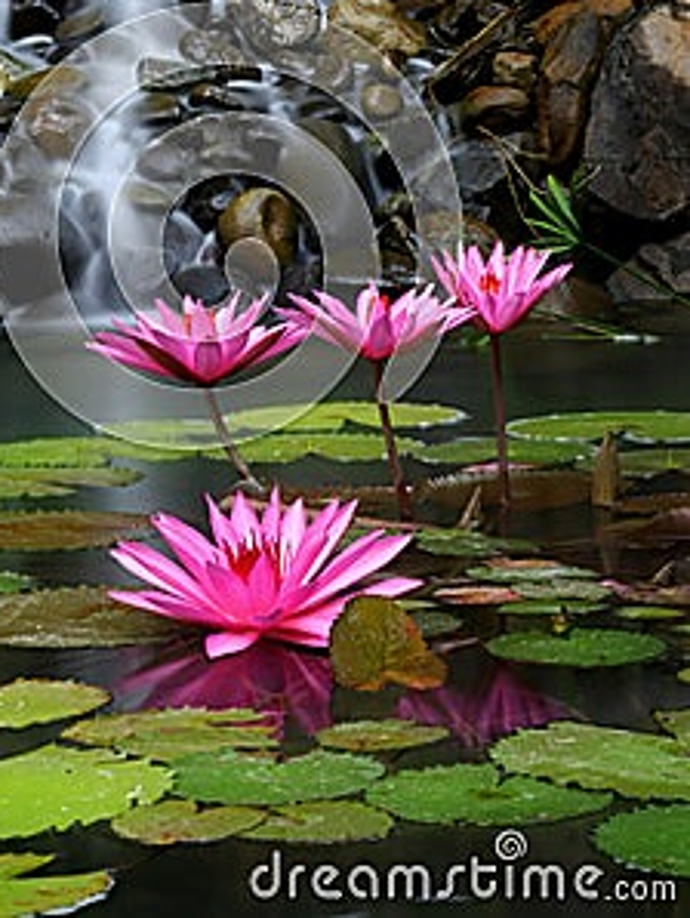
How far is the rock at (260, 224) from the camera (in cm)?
653.2
